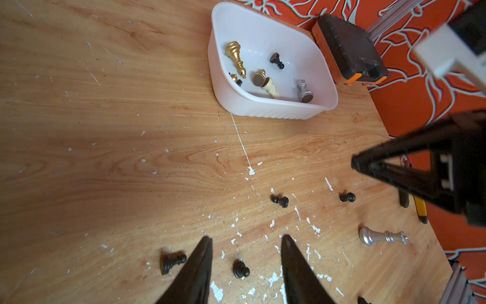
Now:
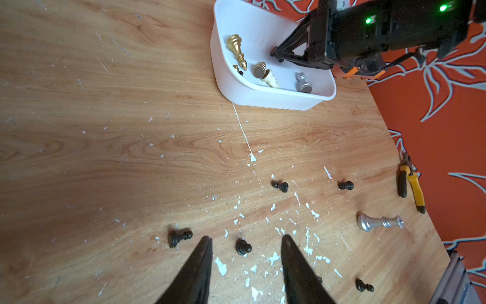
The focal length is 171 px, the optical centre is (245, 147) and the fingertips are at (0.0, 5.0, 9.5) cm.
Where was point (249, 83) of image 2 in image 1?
[247, 94]
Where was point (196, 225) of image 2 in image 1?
[190, 247]
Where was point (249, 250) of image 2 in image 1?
[246, 274]
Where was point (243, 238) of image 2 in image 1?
[240, 259]
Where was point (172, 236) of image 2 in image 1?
[164, 262]
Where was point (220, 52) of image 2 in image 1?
[217, 61]
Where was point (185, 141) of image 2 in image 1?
[180, 156]
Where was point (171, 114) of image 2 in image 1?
[166, 126]
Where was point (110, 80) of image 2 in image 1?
[100, 91]
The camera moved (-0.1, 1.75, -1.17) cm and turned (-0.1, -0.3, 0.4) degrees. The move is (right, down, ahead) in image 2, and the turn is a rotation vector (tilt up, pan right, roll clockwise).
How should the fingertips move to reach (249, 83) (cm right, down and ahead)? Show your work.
Same point in image 1: (247, 94)
Lens distortion: small, but non-square pixels can throw off triangulation
Estimated depth ≈ 22.9 cm
Right of the camera ≈ 0.6 cm
Down from the camera ≈ -8.0 cm
From the fingertips = (right, down, depth) − fingertips = (0.6, -8.0, 22.9) − (0.0, 5.0, 9.5) = (0.6, -13.0, 13.4) cm
Would the fingertips close on that exact spot? no
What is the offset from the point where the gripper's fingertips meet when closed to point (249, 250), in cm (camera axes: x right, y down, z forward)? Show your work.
Same point in image 1: (246, 274)
Lens distortion: small, but non-square pixels can throw off triangulation
Estimated depth ≈ 19.8 cm
Right of the camera ≈ 0.4 cm
Down from the camera ≈ 11.3 cm
From the fingertips = (right, down, depth) − fingertips = (0.4, 11.3, 19.8) − (0.0, 5.0, 9.5) = (0.4, 6.3, 10.3) cm
Would the fingertips close on that exact spot? no
